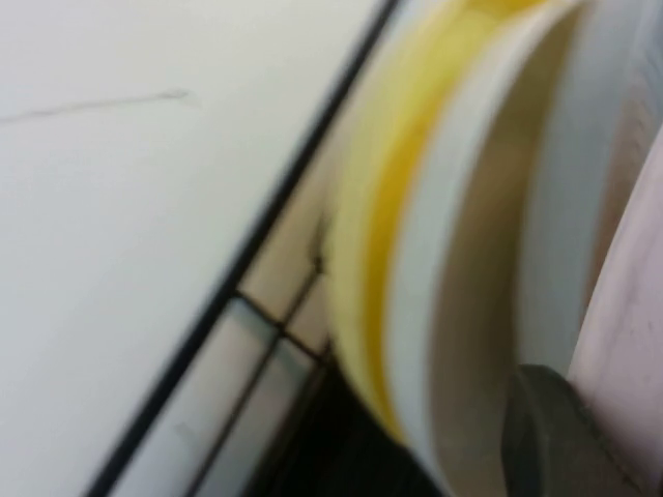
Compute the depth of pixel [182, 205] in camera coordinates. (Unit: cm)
27.1
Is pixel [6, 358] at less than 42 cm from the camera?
Yes.
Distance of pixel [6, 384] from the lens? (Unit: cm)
23.0
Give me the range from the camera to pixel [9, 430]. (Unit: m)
0.235
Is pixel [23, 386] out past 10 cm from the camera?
Yes.
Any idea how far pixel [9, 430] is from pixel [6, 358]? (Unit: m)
0.028
